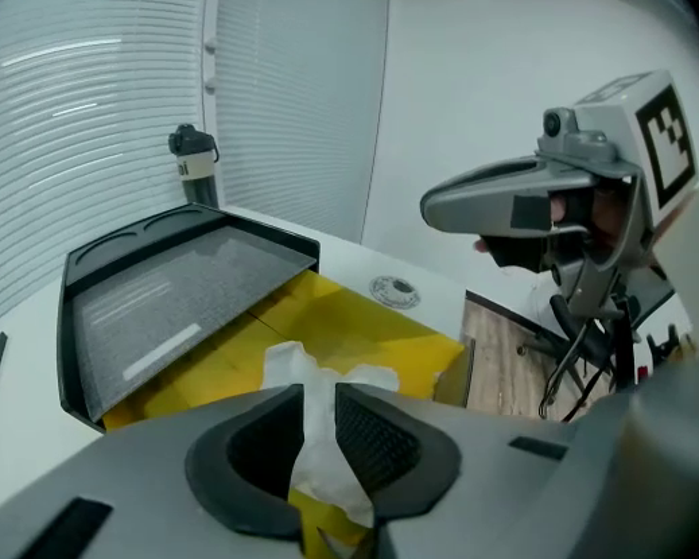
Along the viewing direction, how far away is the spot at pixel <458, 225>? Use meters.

0.11 m

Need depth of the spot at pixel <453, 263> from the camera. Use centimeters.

136 cm

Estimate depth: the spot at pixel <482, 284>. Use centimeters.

135 cm

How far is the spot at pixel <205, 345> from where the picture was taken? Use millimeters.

142 mm

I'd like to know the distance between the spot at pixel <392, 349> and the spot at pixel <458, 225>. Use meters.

0.11 m

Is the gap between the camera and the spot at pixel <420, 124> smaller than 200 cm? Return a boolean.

True

